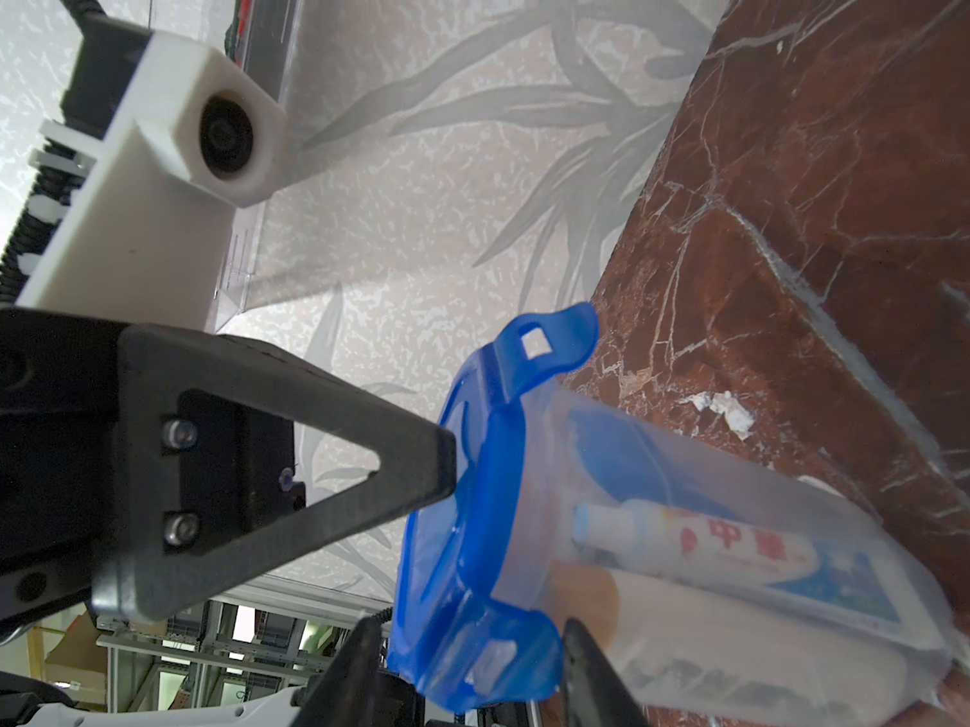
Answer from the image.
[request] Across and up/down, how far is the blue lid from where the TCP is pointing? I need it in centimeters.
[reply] 0.2 centimetres to the right / 0.0 centimetres down.
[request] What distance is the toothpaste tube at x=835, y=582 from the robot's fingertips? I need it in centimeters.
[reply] 10.3 centimetres.
